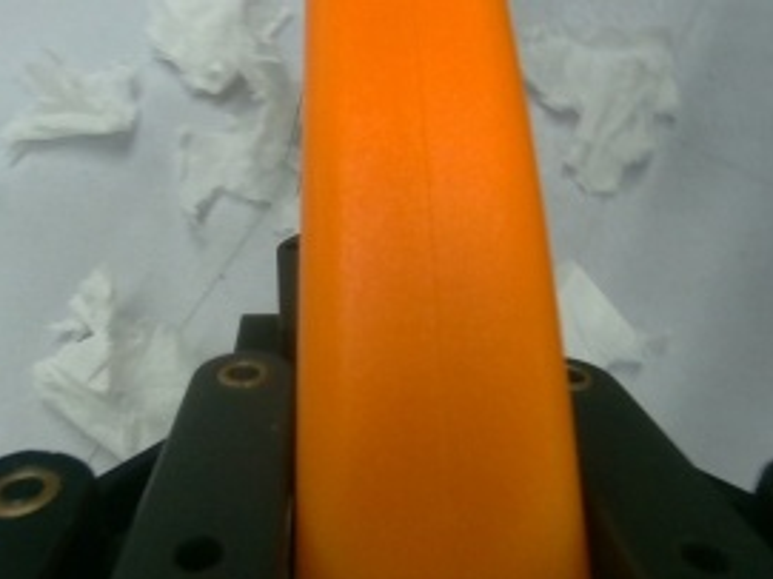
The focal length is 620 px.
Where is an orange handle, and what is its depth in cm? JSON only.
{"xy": [443, 563], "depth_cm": 6.2}
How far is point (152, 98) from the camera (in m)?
0.21
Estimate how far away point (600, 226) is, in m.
0.20
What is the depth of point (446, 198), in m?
0.07
